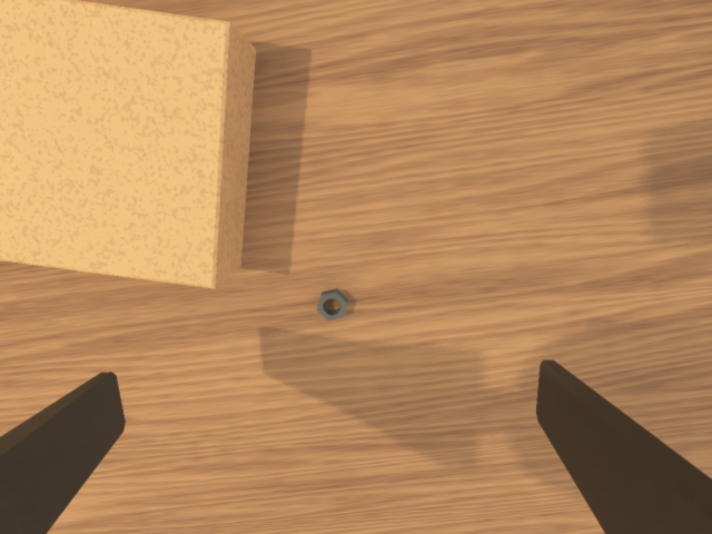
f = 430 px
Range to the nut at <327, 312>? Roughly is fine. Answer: 15 cm
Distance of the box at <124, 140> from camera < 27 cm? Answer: yes
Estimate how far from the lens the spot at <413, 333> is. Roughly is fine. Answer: 16 cm
